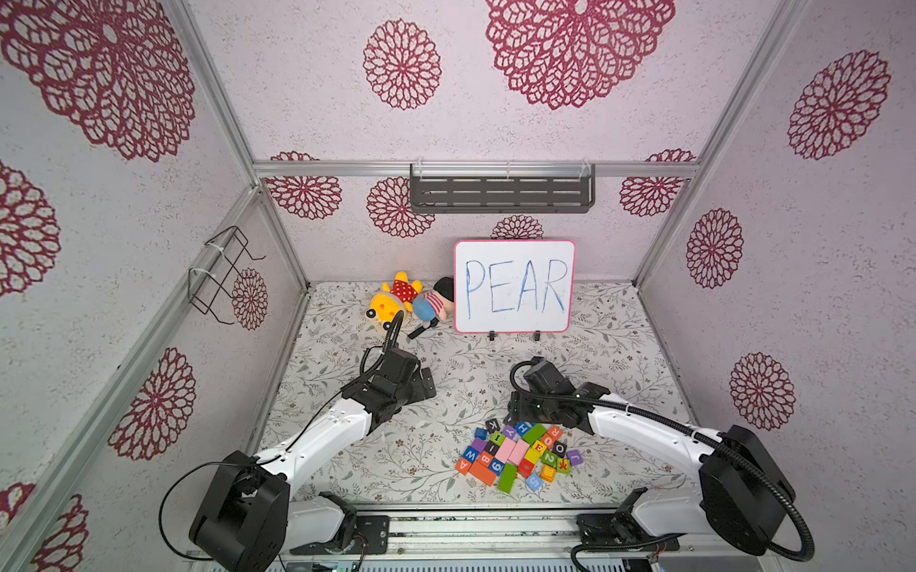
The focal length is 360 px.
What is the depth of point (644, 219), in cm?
109.8
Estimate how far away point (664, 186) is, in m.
1.01
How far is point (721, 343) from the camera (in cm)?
91.9
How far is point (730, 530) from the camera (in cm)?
44.6
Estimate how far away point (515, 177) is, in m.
0.95
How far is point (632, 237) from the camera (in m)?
1.14
